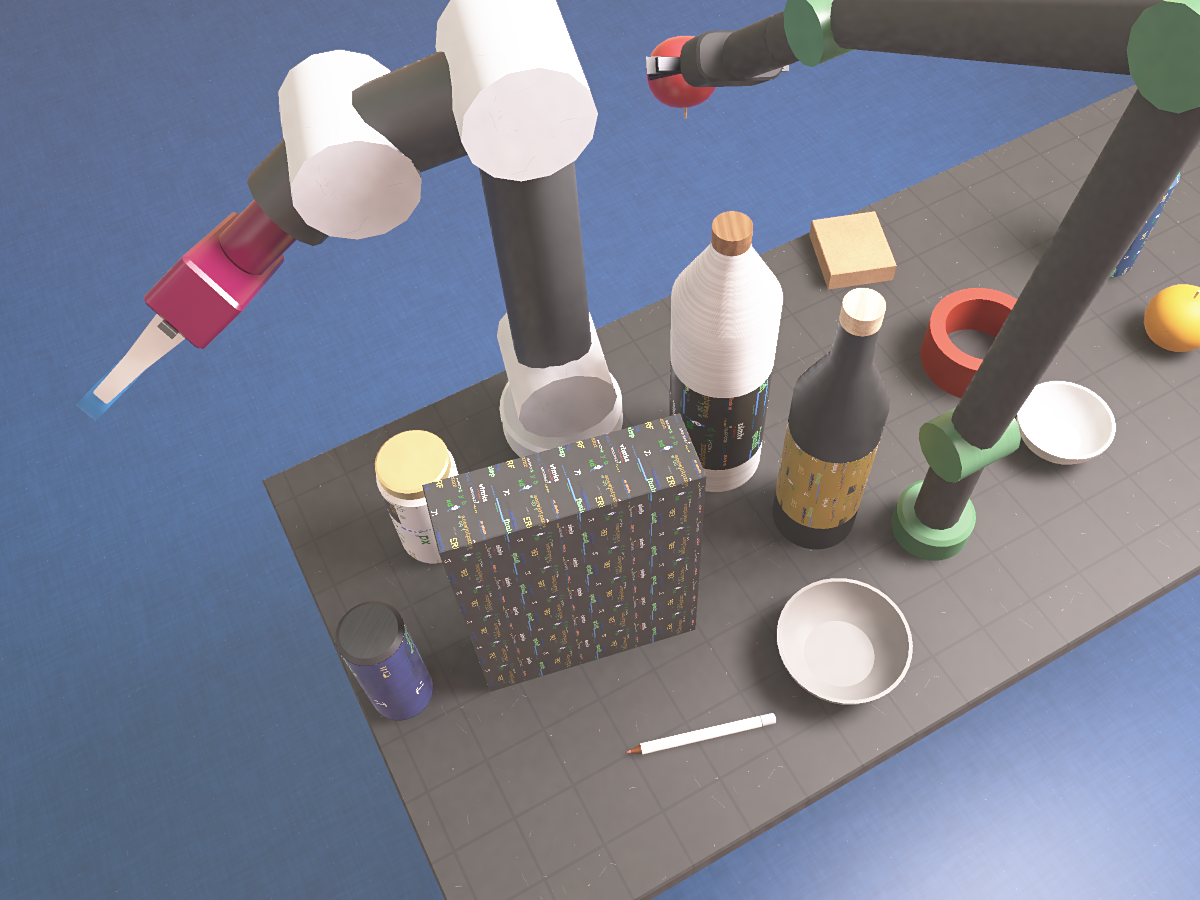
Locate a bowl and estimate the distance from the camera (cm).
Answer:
(1065, 423), 105.6 cm

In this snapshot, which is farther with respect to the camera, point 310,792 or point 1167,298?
point 310,792

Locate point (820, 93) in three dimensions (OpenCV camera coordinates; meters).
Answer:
(0.514, -0.830, 2.544)

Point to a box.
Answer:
(574,549)

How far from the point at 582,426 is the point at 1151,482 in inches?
21.05

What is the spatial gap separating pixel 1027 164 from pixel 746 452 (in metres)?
0.549

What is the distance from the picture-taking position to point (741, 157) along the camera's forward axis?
244.3 centimetres

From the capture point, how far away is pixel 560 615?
85.5 centimetres

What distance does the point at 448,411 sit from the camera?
1.101 m

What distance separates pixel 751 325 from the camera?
83.8 centimetres

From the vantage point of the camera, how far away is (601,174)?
2.434 m

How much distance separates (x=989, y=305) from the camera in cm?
109.1

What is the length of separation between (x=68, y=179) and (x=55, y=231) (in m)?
0.163

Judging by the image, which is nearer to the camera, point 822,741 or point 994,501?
point 822,741

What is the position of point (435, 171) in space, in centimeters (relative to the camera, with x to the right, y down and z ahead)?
(-37.1, -62.8, 246.3)

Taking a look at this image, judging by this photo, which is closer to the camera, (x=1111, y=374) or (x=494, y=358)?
(x=1111, y=374)

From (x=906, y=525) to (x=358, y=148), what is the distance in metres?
0.564

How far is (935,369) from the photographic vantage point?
1080mm

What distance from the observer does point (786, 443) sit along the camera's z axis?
2.990ft
